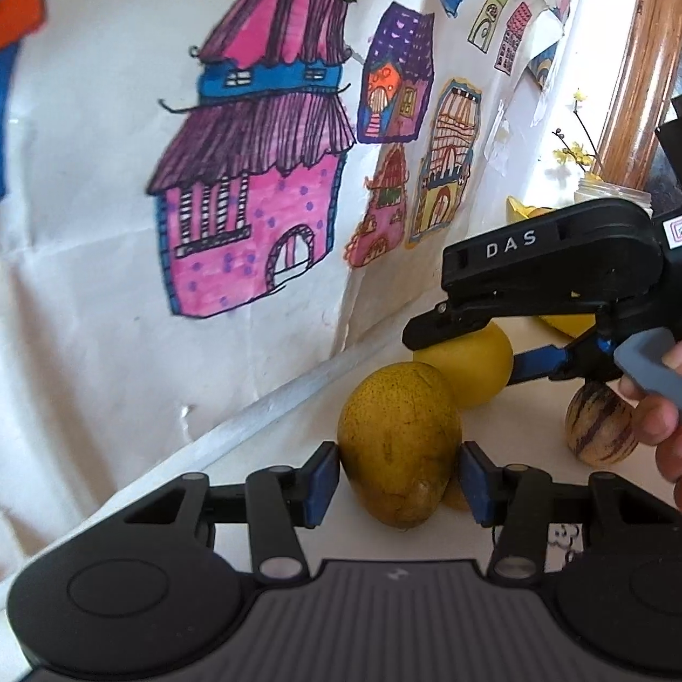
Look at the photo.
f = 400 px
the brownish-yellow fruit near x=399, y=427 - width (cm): 4.5
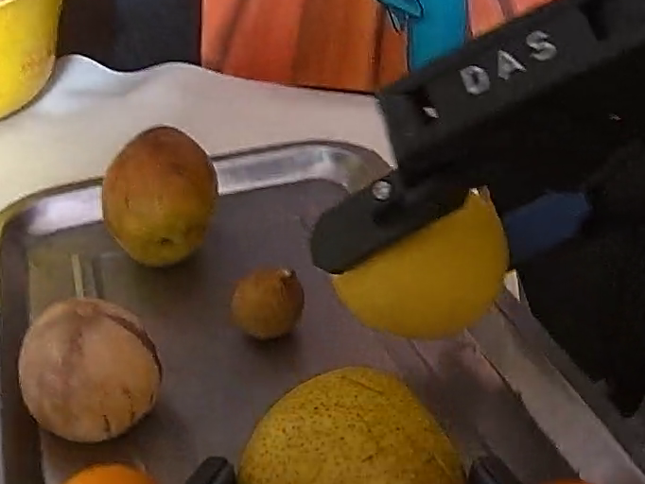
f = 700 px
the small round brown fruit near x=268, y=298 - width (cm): 2.7
